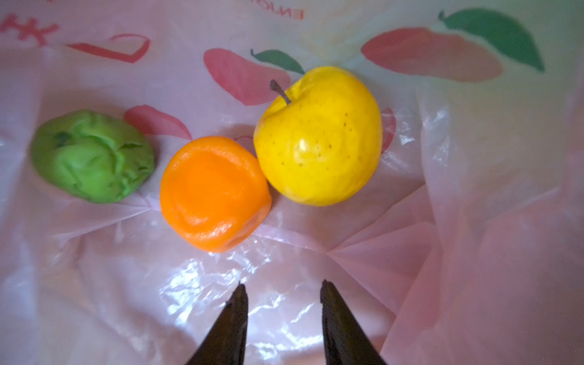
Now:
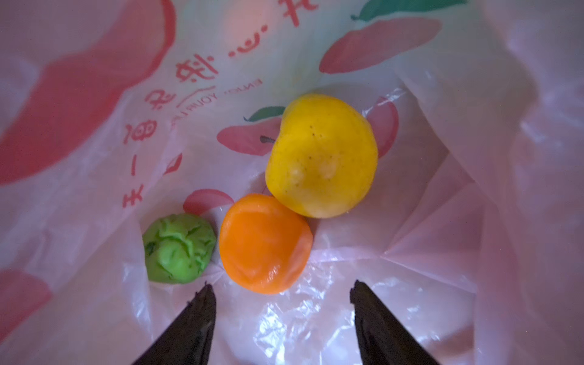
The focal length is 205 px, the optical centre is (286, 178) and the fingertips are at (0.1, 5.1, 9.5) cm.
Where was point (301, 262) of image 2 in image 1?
[248, 231]
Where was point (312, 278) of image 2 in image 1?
[250, 250]
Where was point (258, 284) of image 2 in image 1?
[197, 235]
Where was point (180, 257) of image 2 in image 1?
[102, 168]
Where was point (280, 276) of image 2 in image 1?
[226, 237]
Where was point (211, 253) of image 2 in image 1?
[142, 182]
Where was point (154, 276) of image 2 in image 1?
[51, 176]
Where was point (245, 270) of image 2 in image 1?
[187, 214]
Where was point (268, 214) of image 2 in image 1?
[239, 168]
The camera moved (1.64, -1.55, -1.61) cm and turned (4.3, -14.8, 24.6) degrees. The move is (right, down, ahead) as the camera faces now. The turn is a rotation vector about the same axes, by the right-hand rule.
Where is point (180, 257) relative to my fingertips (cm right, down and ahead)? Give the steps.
Match in image 1: (102, 168)
Lens distortion: small, but non-square pixels can throw off triangulation
Depth ≈ 18.8 cm
Right of the camera ≈ -9.7 cm
Down from the camera ≈ 6.7 cm
Offset = (right, down, depth) - fingertips = (-9.7, 6.7, 18.8) - (0.1, 5.1, 9.5) = (-9.8, 1.6, 9.3) cm
Would closing now pinch that exact spot? no
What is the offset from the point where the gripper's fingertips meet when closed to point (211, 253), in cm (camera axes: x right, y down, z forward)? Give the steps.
Match in image 1: (142, 182)
Lens distortion: small, but non-square pixels can throw off triangulation
Depth ≈ 22.2 cm
Right of the camera ≈ -8.1 cm
Down from the camera ≈ 7.6 cm
Offset = (right, down, depth) - fingertips = (-8.1, 7.6, 22.2) - (0.1, 5.1, 9.5) = (-8.2, 2.5, 12.7) cm
Would closing now pinch that exact spot? no
